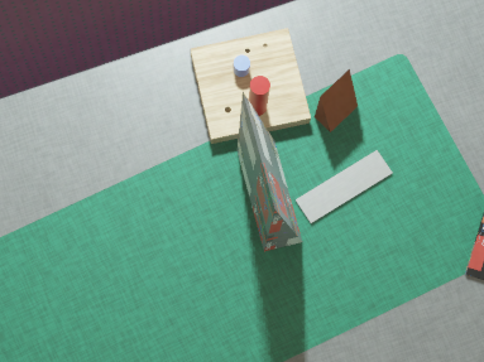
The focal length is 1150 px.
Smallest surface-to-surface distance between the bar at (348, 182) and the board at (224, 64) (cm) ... 6.3
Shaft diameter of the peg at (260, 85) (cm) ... 2.0
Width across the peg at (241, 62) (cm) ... 1.8
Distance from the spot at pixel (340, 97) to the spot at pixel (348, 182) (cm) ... 8.9
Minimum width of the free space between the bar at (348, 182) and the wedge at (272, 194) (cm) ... 0.4
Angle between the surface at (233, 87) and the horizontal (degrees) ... 0
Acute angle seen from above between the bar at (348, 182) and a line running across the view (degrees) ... 32
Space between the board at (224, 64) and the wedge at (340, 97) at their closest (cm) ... 0.6
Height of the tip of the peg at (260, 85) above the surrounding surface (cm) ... 6.9
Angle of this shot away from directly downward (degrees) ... 15
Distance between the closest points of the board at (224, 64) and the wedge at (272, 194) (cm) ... 1.2
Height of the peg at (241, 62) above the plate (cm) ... 1.9
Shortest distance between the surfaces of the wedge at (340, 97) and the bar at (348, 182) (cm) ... 4.3
